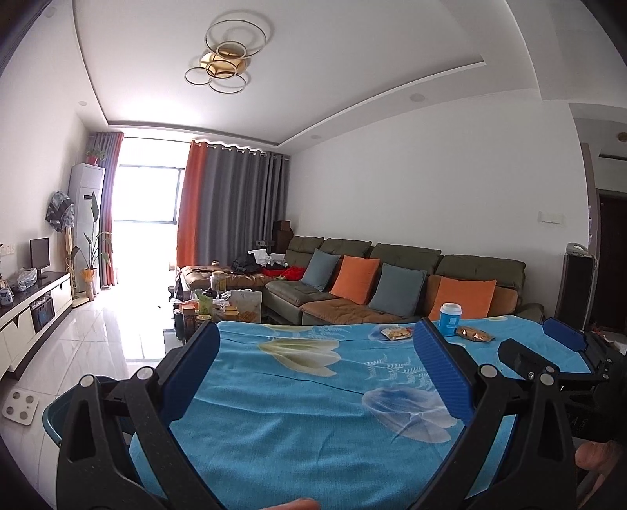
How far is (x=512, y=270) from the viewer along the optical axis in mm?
1270

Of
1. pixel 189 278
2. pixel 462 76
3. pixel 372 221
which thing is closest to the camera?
pixel 462 76

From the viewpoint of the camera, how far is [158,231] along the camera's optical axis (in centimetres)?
335.9

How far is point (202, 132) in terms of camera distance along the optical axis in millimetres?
3107

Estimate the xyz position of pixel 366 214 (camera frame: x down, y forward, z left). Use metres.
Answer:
(-0.456, 2.769, -0.609)

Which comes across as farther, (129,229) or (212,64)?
(129,229)

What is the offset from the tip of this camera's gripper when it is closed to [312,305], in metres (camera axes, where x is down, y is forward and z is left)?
(0.382, 1.782, 0.018)

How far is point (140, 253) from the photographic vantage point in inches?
125.50

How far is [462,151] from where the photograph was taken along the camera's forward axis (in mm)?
1748

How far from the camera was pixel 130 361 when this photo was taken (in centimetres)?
125.9

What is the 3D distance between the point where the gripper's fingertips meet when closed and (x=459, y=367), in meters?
0.081

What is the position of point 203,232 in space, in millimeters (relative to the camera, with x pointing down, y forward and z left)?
(-352, 3638, 1826)

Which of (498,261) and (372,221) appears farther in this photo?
(372,221)

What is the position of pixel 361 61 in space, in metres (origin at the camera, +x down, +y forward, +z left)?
(-1.661, 1.561, -0.403)

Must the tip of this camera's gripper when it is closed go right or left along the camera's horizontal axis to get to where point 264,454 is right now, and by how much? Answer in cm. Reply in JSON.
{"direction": "left", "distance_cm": 5.1}

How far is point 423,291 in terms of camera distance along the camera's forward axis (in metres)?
1.698

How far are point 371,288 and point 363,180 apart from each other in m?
1.434

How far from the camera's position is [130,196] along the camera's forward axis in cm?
296.4

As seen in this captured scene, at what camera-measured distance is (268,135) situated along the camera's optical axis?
3539 millimetres

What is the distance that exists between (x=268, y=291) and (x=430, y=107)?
2.623 metres

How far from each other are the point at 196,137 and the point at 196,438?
13.435 ft

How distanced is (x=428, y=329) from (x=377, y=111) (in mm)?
2887

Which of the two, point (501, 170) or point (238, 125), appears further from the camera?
point (238, 125)

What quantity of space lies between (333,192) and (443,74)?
2183 mm

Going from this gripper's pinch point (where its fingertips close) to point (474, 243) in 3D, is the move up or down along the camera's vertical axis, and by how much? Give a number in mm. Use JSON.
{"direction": "up", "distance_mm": 116}

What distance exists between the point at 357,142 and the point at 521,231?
2282 mm

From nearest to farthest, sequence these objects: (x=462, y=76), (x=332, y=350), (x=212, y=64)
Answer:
(x=332, y=350) → (x=462, y=76) → (x=212, y=64)
